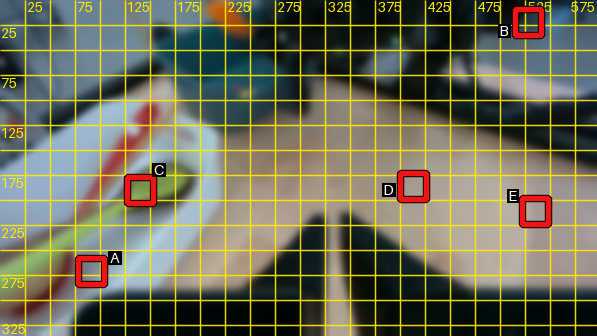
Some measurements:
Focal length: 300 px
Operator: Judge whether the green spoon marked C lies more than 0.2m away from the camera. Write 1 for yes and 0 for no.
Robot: 1
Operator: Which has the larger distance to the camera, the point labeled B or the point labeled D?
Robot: The point labeled B.
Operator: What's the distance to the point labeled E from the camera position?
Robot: 0.314m.
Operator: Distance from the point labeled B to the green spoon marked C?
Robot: 3.438m.
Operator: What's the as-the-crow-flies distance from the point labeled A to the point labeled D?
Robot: 0.323m.
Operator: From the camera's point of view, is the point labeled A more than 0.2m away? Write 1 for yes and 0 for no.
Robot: 1
